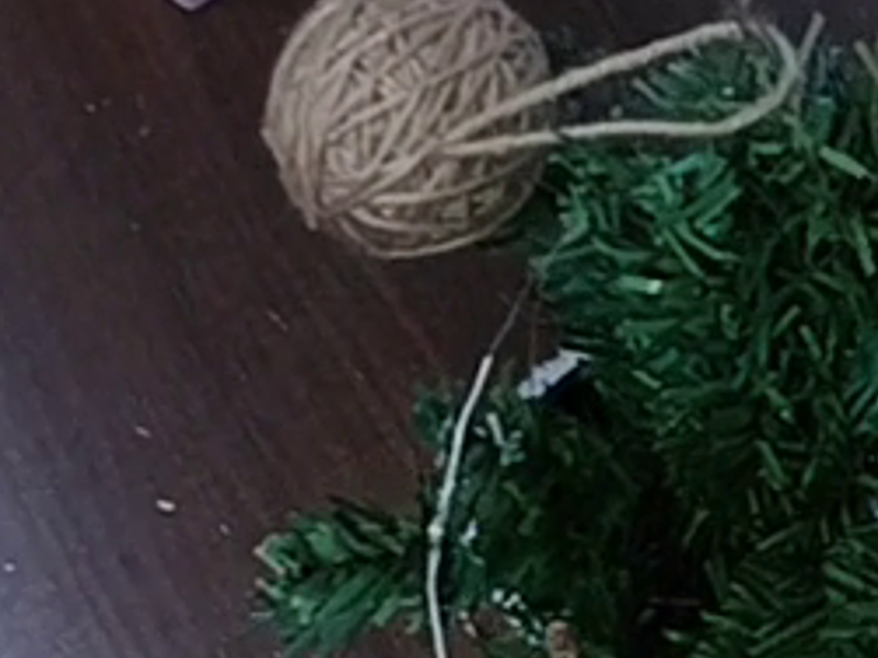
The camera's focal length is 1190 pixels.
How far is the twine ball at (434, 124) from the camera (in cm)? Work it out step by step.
Actual size ≈ 5.2 cm
Endpoints: (284, 49), (537, 176)
Size in pixels = √((537 - 284)² + (176 - 49)²) = 283 px
Distance from the camera = focal length × actual size / size in pixels = 1190 × 5.2 / 283 = 21.9 cm
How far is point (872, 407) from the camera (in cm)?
18.2
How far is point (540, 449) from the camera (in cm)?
20.3
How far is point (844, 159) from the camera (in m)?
0.177
